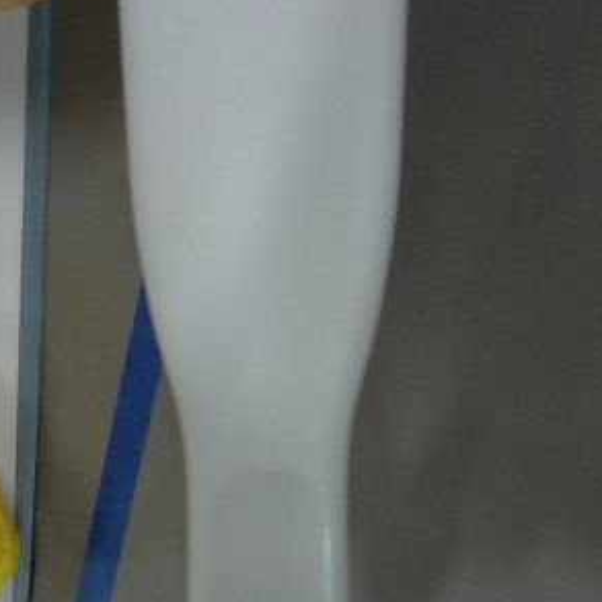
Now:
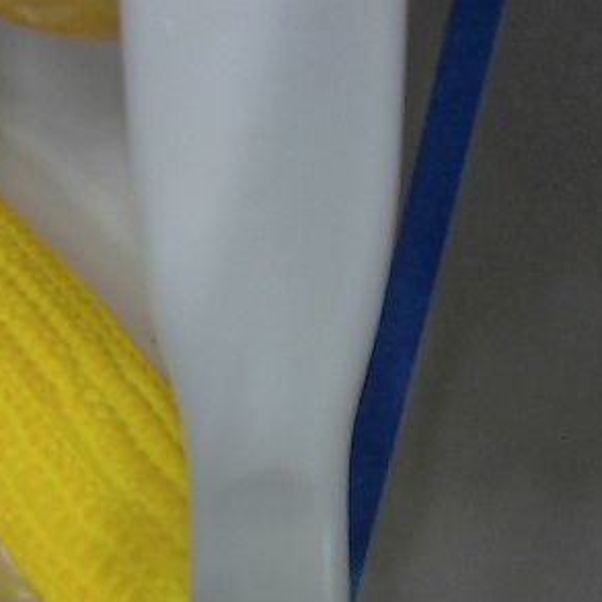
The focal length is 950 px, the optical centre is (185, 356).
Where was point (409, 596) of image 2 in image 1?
[144, 582]
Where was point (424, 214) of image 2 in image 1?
hidden
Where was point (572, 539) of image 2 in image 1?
hidden
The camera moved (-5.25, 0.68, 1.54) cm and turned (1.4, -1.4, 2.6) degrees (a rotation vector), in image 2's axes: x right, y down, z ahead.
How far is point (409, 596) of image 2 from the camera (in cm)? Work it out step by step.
In image 1: (144, 582)
Lens distortion: small
Corrected for the turn = (144, 582) rotated by (-1.4, 1.4, -2.6) degrees = (178, 608)
Shift in x = 178 - 409 = -231 px
Pixels from centre = 178 - 185 = -7 px
Depth = (focal length * move right - pixels from centre * move ahead) / shift = (950 * (-5.25) - (-7) * 1.54) / (-231) = (-4987.5 - (-10.78)) / (-231) = -4976.72 / (-231) = 21.5 cm
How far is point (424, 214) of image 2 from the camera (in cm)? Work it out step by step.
In image 1: hidden, so can't triangulate
Depth: about 19.8 cm
